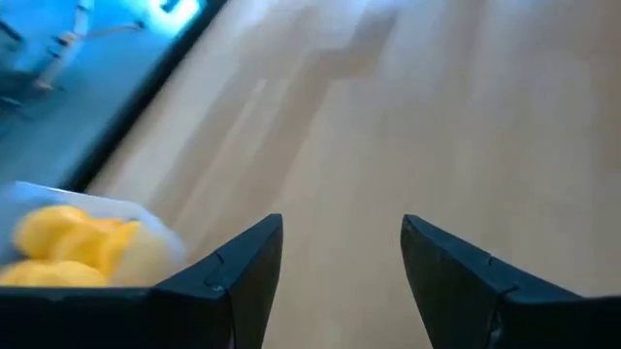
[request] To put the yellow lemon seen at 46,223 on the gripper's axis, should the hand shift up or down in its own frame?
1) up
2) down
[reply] 2)
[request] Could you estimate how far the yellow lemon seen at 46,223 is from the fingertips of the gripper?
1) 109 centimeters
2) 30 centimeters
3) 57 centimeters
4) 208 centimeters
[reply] 2)
